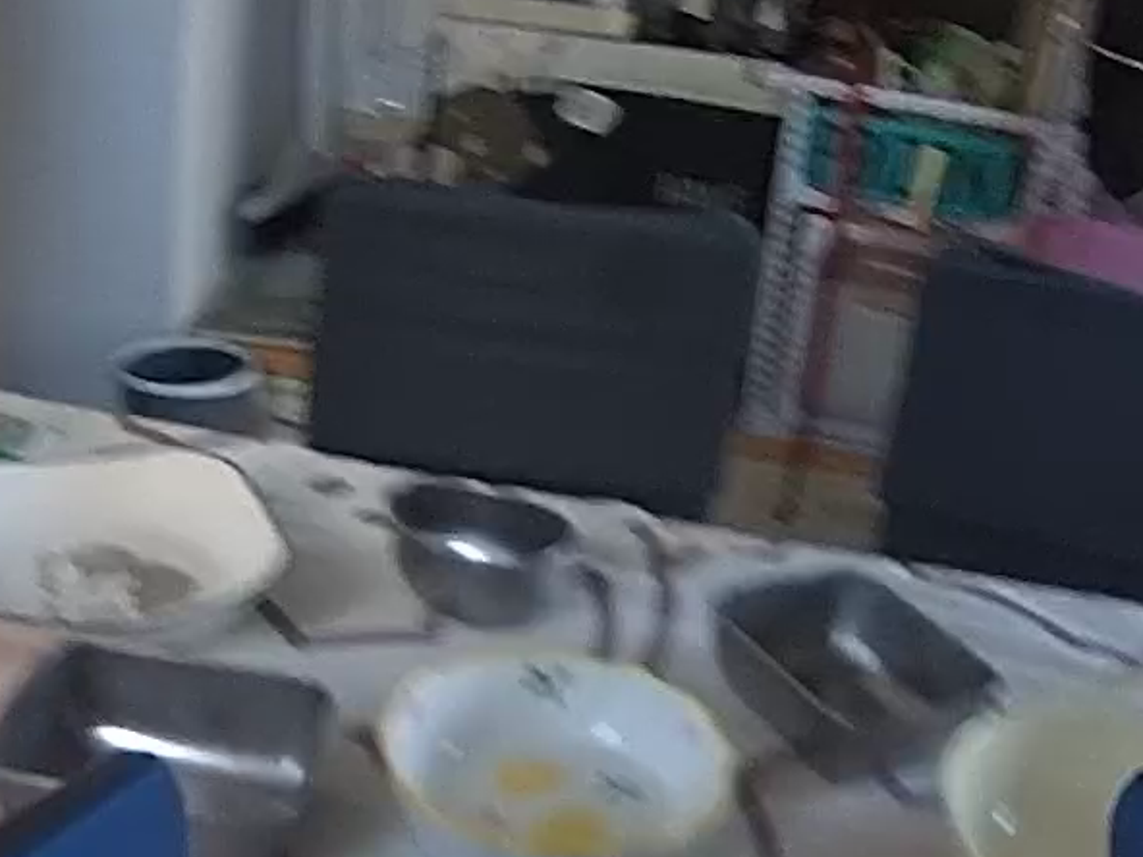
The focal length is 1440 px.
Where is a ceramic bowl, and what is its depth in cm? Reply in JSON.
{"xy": [560, 784], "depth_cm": 62.3}
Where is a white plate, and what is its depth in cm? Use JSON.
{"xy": [186, 514], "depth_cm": 79.8}
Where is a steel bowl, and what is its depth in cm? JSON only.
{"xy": [475, 549], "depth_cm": 80.3}
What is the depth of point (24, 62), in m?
2.359
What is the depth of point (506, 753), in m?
0.635
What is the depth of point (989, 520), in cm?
132.2
